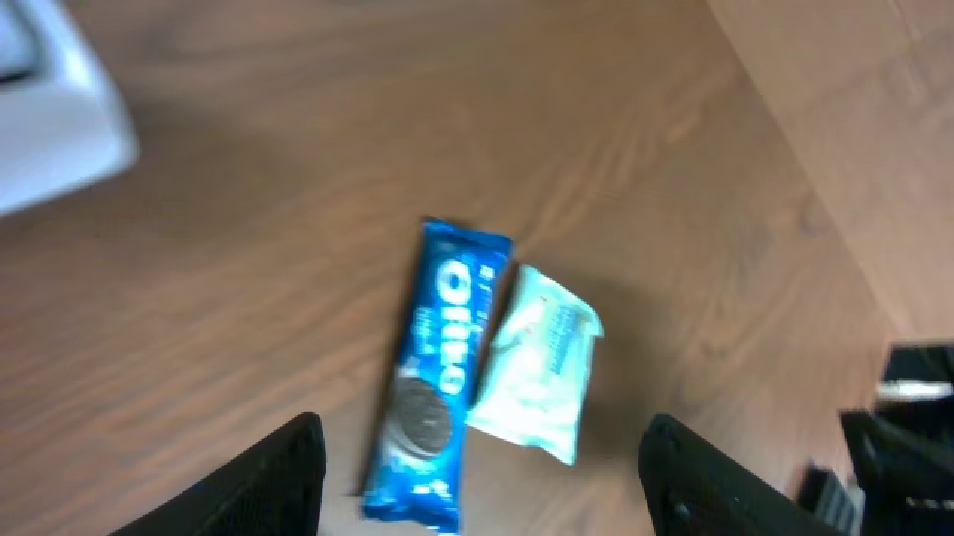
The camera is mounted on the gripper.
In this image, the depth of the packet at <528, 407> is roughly 333 mm.
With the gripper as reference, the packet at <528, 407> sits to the right.
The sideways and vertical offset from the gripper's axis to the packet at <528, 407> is 33 mm to the right and 160 mm down.
